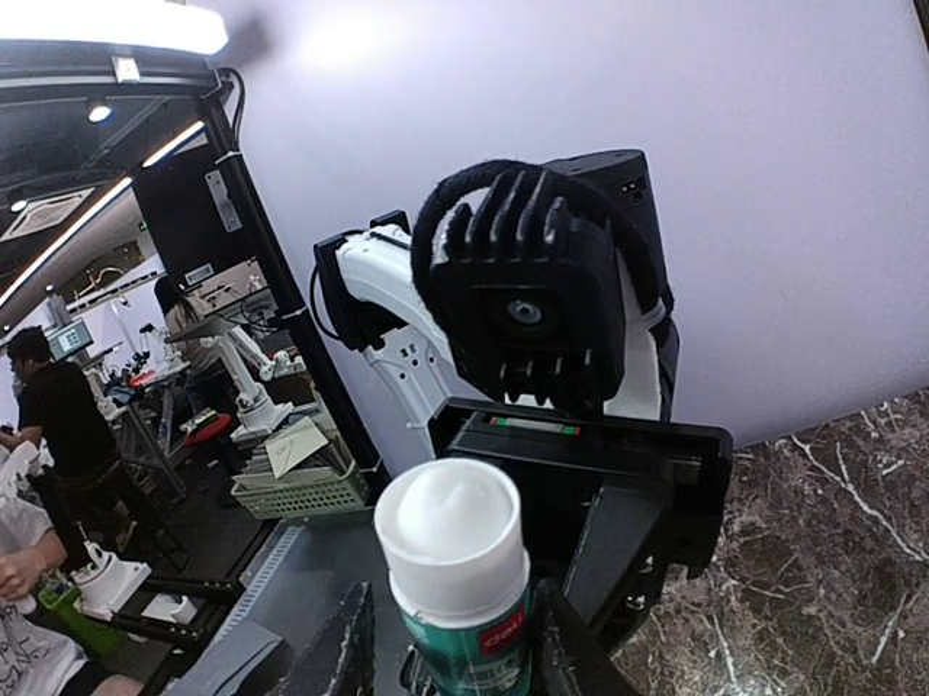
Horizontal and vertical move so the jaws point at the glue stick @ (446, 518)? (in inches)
0.0 to the left, 1.4 up

